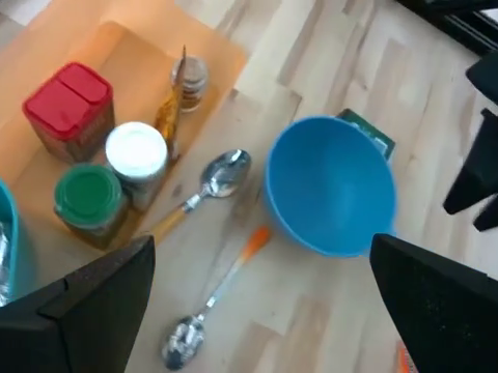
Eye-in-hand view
- Would the fingertips end up short of the orange-handled utensil located at column 183, row 342 if the gripper moved forward exactly 0.1 m?
(A) Yes
(B) No
- (A)
- Toward which side of the picture must the small red box located at column 67, row 109 be pushed to come into line with the gripper?
(A) left
(B) right
- (B)
- Regarding the picture, is the small red box located at column 67, row 109 down or up from the orange-handled utensil located at column 183, row 342?
(A) up
(B) down
- (A)
- I need the orange-handled utensil located at column 183, row 342 lined up with the gripper without moving the gripper. Should I move it left or right, as it appears in the image?
(A) left
(B) right
- (B)
